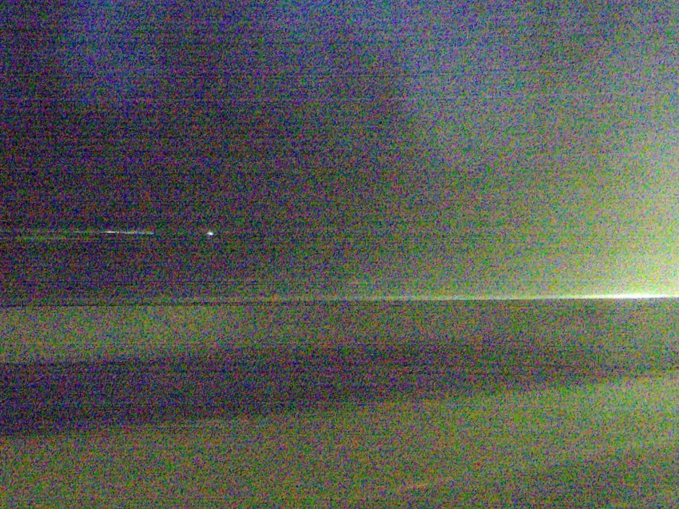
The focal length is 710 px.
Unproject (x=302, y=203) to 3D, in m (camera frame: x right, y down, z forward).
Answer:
(-2.10, -2.65, 39.11)

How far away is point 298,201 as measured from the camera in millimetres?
40576

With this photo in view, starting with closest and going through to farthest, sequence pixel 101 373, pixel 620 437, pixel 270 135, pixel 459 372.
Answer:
pixel 101 373 < pixel 620 437 < pixel 459 372 < pixel 270 135

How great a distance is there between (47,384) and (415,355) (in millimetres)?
3340

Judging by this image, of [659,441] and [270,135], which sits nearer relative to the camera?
[659,441]

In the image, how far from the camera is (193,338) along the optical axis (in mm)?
5190

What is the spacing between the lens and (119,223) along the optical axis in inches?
1444

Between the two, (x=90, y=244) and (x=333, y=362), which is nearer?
(x=333, y=362)

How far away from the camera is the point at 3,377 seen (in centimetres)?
425

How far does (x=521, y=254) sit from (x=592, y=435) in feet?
163

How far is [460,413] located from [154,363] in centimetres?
212

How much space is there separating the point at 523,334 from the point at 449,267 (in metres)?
36.5

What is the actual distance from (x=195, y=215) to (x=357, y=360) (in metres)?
37.9

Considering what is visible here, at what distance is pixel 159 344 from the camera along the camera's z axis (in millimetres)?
5004

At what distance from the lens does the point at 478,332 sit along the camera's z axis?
23.2 ft

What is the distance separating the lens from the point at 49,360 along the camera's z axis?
4.47 m

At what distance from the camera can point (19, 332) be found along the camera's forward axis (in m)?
4.37

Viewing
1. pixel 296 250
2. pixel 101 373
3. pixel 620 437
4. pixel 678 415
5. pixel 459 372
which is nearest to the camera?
pixel 101 373

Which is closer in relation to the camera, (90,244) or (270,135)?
(270,135)

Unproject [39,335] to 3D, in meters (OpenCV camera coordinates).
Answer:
(-1.98, 0.52, 4.44)

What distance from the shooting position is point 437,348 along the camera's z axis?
6750mm

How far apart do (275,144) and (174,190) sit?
5.80 m

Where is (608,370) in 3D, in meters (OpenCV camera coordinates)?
(2.17, 0.92, 6.33)
